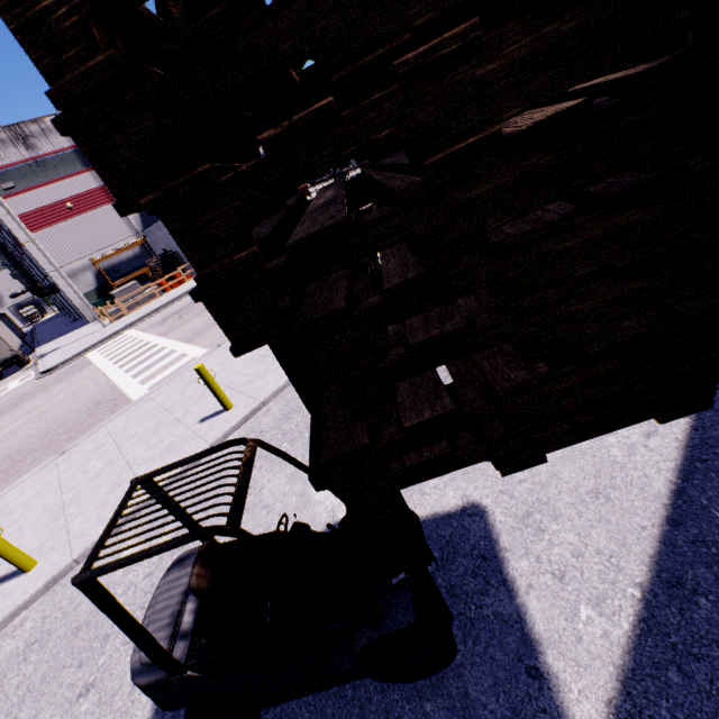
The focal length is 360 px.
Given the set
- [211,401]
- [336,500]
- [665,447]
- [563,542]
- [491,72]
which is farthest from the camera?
[211,401]

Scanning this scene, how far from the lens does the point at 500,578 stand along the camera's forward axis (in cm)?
335

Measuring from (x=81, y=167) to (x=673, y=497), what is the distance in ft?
138

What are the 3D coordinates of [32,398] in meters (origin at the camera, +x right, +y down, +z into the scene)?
(-16.13, 1.91, 17.70)

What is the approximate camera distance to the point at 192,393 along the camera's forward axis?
9516 millimetres

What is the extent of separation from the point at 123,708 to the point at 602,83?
5.95m

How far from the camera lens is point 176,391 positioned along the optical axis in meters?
10.1

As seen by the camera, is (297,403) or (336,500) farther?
(297,403)

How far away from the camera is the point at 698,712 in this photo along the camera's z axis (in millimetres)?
2297

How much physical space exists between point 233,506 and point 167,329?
18.9 m

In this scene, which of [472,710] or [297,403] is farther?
[297,403]

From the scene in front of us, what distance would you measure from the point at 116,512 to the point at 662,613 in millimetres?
4147

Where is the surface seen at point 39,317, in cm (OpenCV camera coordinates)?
(-7046, -929, 7925)

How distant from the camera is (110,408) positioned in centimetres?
1193

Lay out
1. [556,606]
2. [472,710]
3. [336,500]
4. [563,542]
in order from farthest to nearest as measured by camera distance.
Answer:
[336,500] → [563,542] → [556,606] → [472,710]

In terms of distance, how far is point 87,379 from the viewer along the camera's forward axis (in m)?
16.5

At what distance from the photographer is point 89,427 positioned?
1122 centimetres

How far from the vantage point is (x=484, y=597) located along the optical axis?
10.7 feet

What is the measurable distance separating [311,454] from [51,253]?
127 feet

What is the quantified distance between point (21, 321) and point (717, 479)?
4196 inches

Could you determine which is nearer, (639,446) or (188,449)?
(639,446)

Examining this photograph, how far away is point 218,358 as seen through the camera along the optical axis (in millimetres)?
11000

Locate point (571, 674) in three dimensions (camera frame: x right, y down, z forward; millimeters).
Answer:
(1565, 2328, 2656)
